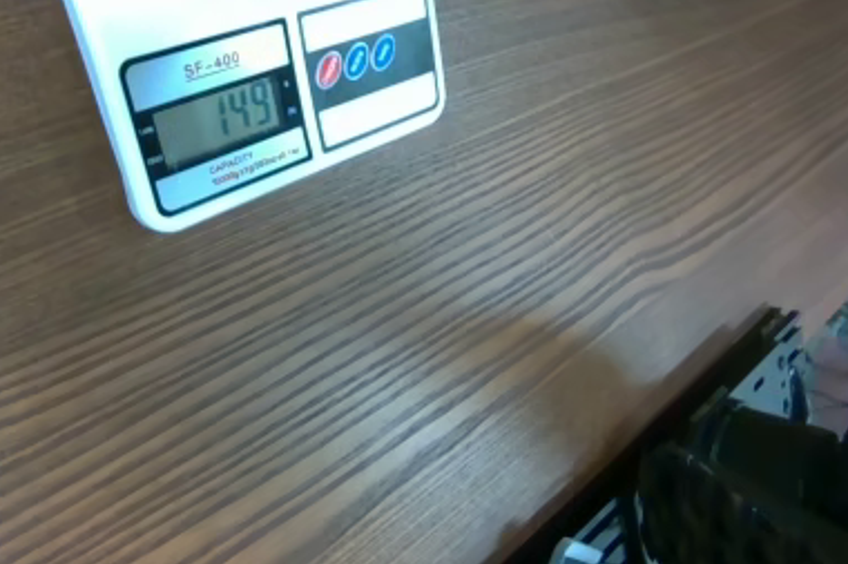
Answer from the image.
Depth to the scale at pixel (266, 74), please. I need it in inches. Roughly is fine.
10

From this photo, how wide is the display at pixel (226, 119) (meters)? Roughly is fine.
0.02

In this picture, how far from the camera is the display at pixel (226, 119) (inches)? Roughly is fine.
10

